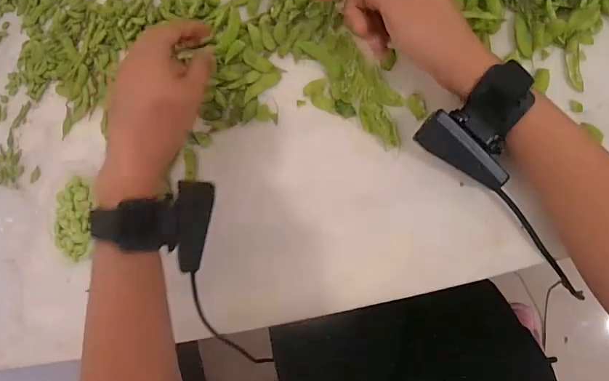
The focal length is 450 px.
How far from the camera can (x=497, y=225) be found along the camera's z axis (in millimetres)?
325

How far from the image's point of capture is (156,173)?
12.32 inches

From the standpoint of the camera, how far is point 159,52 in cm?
31.6

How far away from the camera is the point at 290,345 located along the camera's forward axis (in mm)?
468

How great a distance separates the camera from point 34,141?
524 millimetres

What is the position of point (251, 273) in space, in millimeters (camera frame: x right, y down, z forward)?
(-48, 74, 396)

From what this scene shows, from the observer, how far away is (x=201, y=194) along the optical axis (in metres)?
0.338

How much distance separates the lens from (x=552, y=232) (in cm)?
29.2

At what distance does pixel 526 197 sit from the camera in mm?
297

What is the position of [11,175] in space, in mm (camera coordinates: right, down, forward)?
(-410, -36, 533)

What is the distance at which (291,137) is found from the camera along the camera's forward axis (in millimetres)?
389

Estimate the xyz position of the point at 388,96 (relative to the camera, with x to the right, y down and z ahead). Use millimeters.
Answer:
(69, -79, 363)
